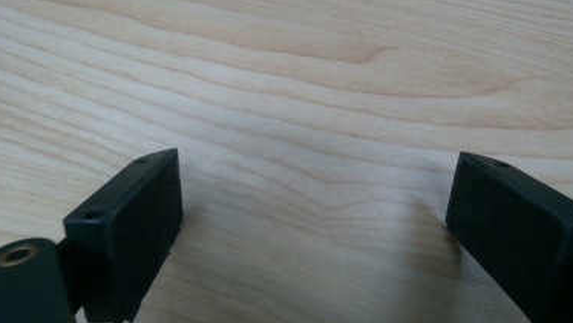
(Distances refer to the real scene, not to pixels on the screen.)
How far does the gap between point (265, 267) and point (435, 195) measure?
59mm

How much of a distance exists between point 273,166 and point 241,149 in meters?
0.013

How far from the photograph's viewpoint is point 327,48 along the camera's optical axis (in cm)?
13.6

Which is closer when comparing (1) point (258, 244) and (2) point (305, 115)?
(1) point (258, 244)

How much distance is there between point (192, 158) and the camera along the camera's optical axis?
11.1cm

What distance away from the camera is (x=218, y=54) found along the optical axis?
13.2cm

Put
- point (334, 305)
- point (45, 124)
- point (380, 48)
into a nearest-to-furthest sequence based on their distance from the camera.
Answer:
1. point (334, 305)
2. point (45, 124)
3. point (380, 48)

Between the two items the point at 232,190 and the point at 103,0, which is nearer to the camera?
the point at 232,190

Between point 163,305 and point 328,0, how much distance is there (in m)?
0.137

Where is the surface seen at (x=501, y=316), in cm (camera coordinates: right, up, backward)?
(5.9, -4.2, -9.2)

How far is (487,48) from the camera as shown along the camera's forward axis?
13.8 centimetres

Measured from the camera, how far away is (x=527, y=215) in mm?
66

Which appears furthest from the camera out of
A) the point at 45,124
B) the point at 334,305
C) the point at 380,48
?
the point at 380,48

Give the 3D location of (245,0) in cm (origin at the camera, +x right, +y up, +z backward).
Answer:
(-1.8, 7.2, -14.7)

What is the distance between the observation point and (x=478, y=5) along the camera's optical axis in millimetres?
150

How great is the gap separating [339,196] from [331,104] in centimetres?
3.6

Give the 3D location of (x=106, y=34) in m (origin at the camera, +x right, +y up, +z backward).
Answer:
(-0.075, 0.053, -0.135)

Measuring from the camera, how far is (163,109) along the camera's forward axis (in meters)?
0.120

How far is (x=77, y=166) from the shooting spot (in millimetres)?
108

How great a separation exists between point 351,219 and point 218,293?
0.044 metres

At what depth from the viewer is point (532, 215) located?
6.5 cm

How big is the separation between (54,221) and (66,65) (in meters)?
0.064

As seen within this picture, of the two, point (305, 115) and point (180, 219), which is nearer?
point (180, 219)
